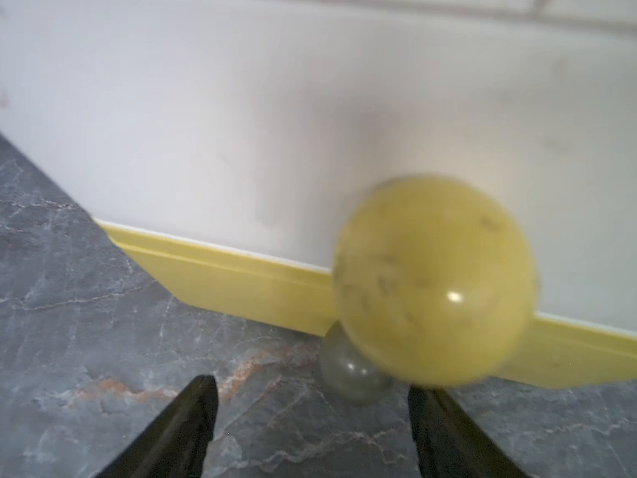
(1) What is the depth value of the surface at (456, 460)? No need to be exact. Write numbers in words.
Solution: Seven centimetres
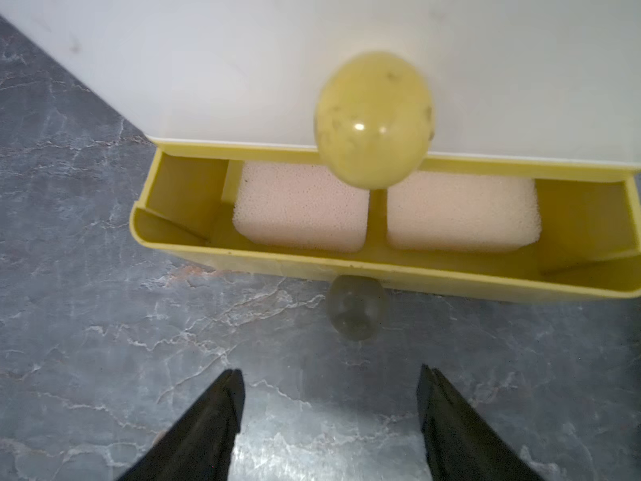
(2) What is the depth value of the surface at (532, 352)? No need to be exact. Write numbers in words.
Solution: Fourteen centimetres
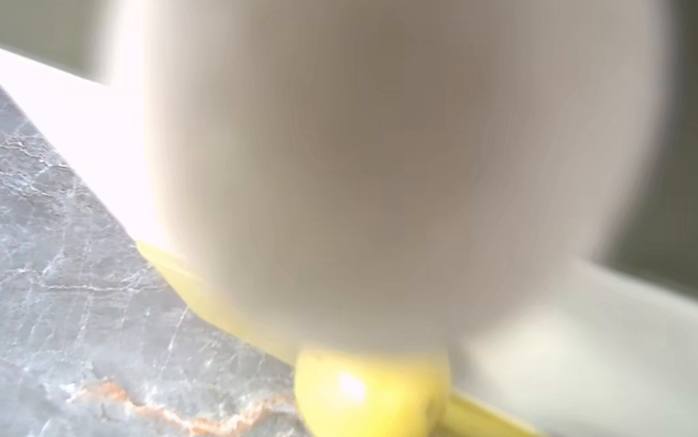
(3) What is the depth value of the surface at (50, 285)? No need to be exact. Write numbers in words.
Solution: Twenty-two centimetres
